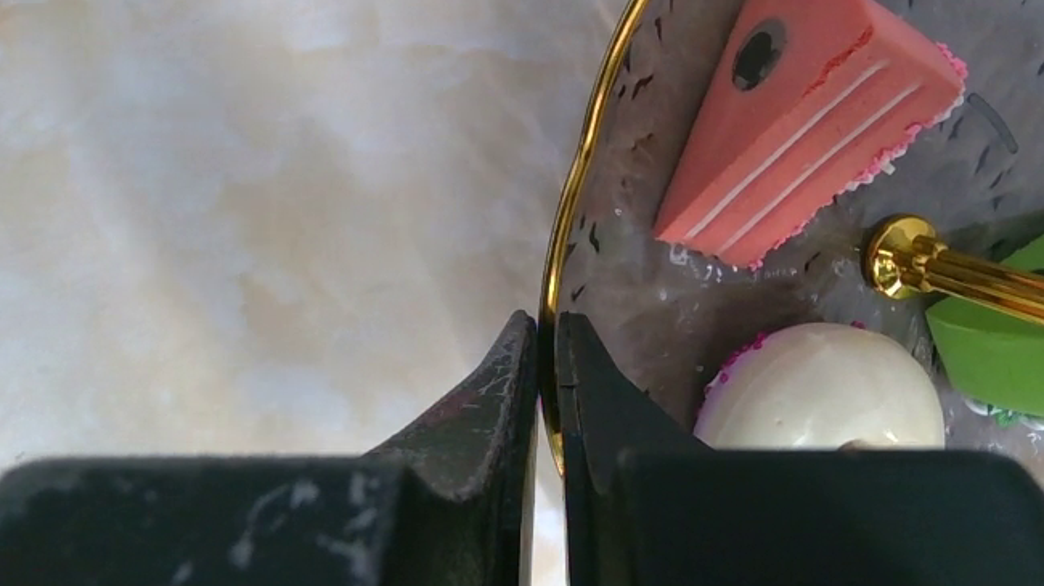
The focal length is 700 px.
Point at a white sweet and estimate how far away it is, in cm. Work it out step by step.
Pixel: (829, 389)
Opposite edges: (712, 385), (932, 385)
Span in the image = 932 − 712 = 220 px
Real span ≈ 5.4 cm
Distance = focal length × real span / span in the image = 700 × 5.4 / 220 = 17.2 cm
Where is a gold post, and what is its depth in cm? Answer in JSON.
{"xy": [909, 264], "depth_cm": 18.2}
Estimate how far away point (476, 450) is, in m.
0.078
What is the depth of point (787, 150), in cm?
14.8
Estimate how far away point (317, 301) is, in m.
0.155
